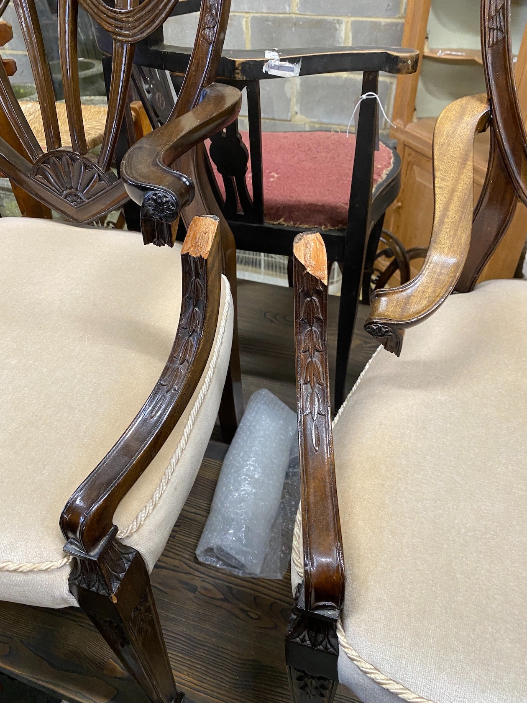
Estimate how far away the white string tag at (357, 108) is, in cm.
74.4
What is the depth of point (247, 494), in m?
0.907
